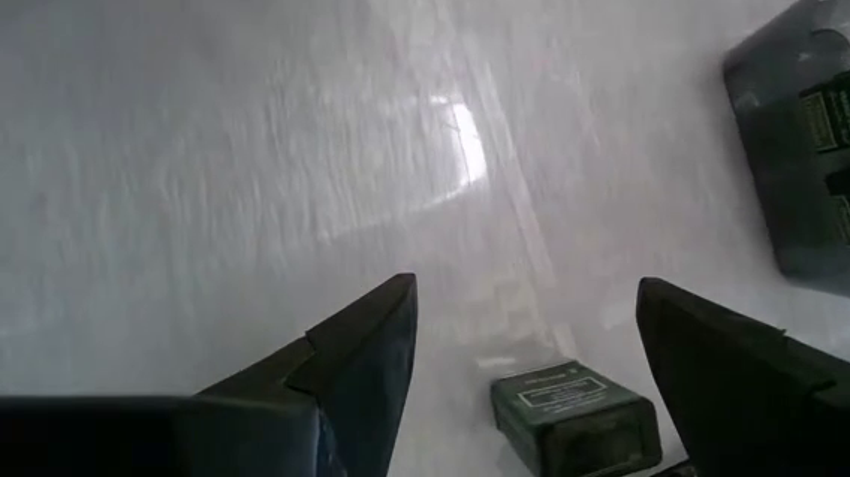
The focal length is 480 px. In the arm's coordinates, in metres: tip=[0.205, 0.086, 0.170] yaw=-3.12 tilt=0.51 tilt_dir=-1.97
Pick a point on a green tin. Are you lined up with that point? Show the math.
Green tin: pixel (576, 417)
Spot straight below the gripper: (434, 274)
Offset right in the picture ≈ 0.056 m
Offset up in the picture ≈ -0.062 m
Picture right, in the arm's axes = (cos(yaw), sin(yaw)) = (cos(-3.12), sin(-3.12)) = (-1.000, -0.022)
Picture up, in the arm's axes = (-sin(yaw), cos(yaw)) = (0.022, -1.000)
Move = offset right · picture right + offset up · picture up = 0.056 · (-1.000, -0.022) + (-0.062) · (0.022, -1.000) = (-0.057, 0.061) m
New position = tip + move = (0.205, 0.086) + (-0.057, 0.061) = (0.148, 0.147) m
Length of the move = √((-0.057)² + 0.061²) = 0.083 m
Lined up (within 0.02 m)? 0.083 ≥ 0.02, so no
